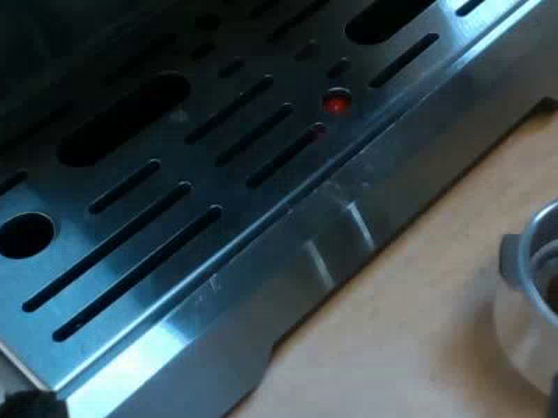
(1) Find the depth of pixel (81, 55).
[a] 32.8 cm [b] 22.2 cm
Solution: [a] 32.8 cm
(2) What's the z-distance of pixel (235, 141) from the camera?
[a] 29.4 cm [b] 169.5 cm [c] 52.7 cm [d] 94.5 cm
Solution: [a] 29.4 cm
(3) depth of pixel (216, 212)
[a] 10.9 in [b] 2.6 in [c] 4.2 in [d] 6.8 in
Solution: [a] 10.9 in
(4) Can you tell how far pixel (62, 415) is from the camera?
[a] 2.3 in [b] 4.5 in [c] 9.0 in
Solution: [b] 4.5 in
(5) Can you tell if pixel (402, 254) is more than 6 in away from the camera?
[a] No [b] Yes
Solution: [b] Yes
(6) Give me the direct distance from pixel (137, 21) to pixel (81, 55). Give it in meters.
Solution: 0.027 m.
